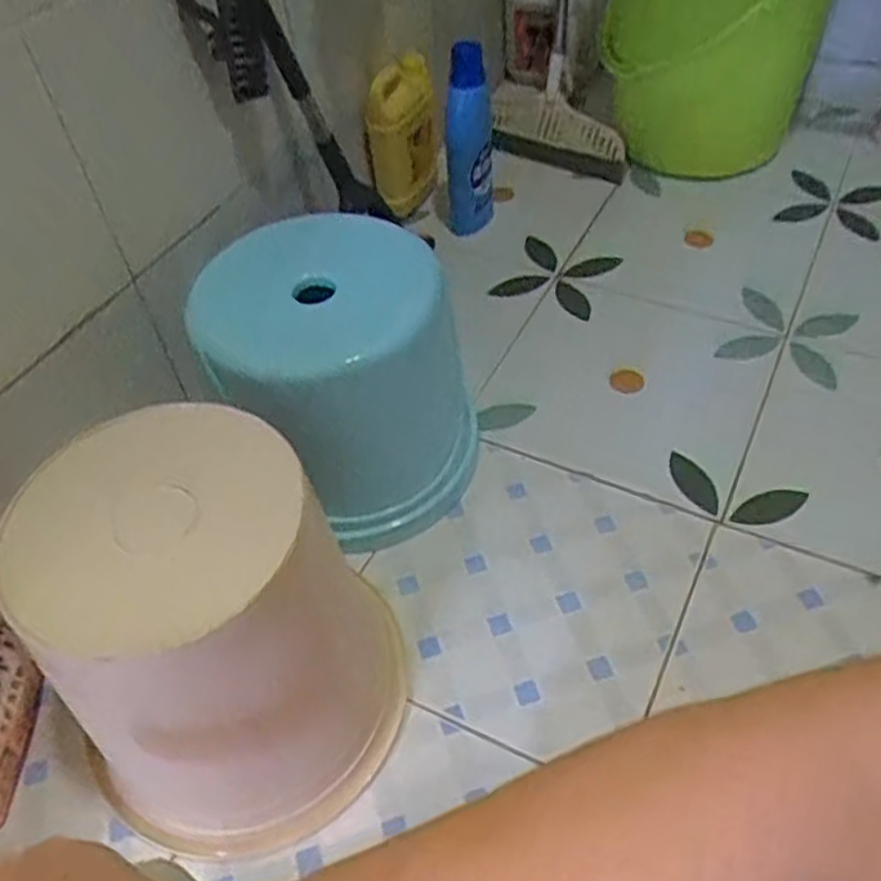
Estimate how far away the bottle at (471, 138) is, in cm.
111.1
